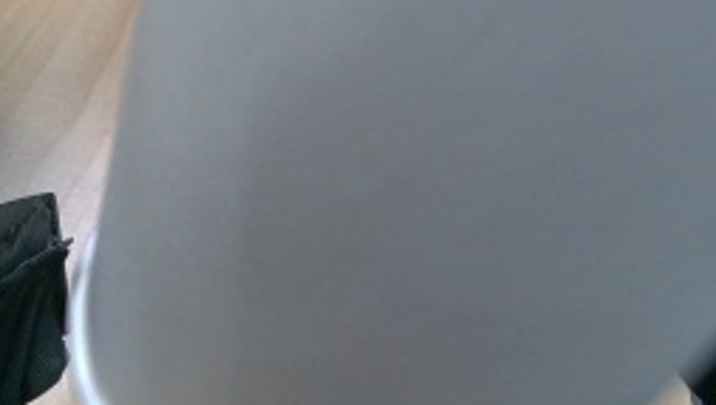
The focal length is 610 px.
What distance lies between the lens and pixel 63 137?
0.653 feet

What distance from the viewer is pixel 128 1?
244mm

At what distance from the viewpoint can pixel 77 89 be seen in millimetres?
213

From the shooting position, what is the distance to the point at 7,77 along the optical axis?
0.204 m

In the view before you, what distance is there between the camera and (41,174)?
0.619 feet
